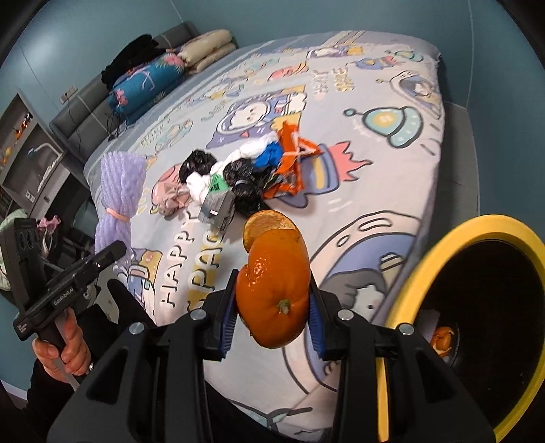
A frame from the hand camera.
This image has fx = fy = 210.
(1) Quick check: how far is the point at x=220, y=183 from the point at x=412, y=308? I need it in millimetres.
Solution: 294
(2) Do you think the point at x=441, y=207 or the point at x=242, y=117 is closer to the camera?
Solution: point at x=441, y=207
(3) How much more distant than the point at x=220, y=183 is the point at x=194, y=142? I need it in millimetres.
Solution: 237
(4) From the camera's point of view, which is nearer: the point at x=281, y=263 or the point at x=412, y=308?
Solution: point at x=281, y=263
